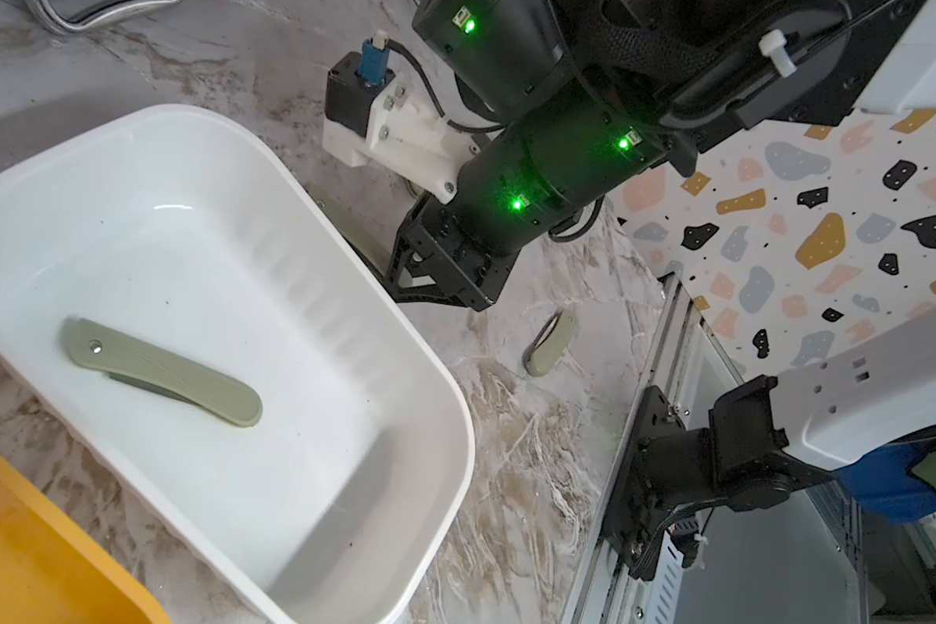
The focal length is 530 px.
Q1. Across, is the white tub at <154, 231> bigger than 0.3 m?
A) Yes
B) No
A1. B

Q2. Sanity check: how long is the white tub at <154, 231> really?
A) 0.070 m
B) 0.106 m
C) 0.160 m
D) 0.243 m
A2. D

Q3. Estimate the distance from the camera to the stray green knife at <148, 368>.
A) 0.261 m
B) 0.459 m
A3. A

